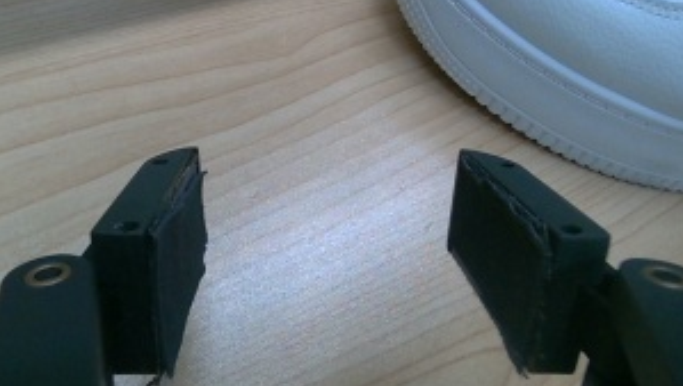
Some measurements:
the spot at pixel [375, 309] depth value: 13.9 centimeters.
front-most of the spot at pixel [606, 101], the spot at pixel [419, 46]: The spot at pixel [606, 101].
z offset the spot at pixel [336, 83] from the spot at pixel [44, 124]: 4.0 centimeters.
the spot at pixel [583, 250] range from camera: 7.7 centimeters.
